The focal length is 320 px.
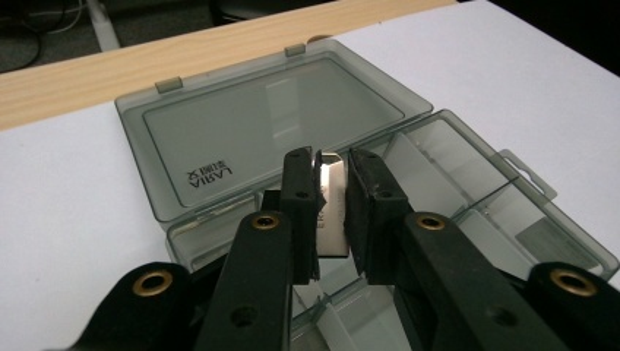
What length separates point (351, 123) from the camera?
24.6 cm

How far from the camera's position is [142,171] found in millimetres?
187

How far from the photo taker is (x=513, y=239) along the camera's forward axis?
0.207 meters

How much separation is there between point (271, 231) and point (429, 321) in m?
0.038

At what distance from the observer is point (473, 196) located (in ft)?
0.673

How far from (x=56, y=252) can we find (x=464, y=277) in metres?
0.207

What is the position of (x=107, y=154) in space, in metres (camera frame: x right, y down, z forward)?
(-0.138, -0.015, 0.215)

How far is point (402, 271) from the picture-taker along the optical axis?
0.077 meters

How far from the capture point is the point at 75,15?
1.312m

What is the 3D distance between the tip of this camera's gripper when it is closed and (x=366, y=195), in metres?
0.029

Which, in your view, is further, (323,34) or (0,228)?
(323,34)

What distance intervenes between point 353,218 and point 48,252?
0.180 metres

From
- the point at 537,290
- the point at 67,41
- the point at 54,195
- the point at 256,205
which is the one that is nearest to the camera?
the point at 537,290

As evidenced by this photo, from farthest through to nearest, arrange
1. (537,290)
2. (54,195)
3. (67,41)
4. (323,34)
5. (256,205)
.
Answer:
(67,41) → (323,34) → (54,195) → (256,205) → (537,290)

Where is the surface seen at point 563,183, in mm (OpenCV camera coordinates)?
(199, 6, 247)

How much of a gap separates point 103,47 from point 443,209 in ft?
4.675

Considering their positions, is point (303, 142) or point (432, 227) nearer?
point (432, 227)

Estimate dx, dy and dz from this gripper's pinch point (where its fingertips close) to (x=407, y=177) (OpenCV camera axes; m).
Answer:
(0.053, -0.001, 0.095)

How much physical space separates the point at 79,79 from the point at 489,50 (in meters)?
0.409

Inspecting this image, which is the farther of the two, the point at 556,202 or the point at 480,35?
the point at 480,35

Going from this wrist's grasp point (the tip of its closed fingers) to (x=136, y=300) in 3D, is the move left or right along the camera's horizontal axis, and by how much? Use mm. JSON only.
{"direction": "left", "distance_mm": 41}

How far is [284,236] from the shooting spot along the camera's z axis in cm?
6.9

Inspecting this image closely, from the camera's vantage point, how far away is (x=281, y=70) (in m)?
0.277

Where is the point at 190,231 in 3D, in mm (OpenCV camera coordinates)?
(-60, 28, 159)

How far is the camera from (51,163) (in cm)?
20.6

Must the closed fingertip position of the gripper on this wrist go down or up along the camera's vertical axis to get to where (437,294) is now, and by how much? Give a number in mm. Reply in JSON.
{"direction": "down", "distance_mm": 20}

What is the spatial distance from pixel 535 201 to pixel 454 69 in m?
0.179
